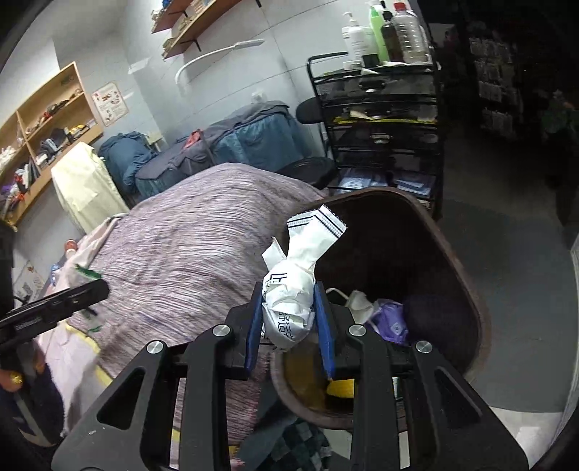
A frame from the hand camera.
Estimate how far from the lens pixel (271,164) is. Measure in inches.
41 inches

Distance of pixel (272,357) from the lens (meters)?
0.18 meters

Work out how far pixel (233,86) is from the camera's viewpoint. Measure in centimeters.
129 centimeters

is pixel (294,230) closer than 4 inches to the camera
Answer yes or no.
no

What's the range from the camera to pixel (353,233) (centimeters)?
37 centimeters

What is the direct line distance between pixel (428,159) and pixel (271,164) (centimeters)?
72 centimeters

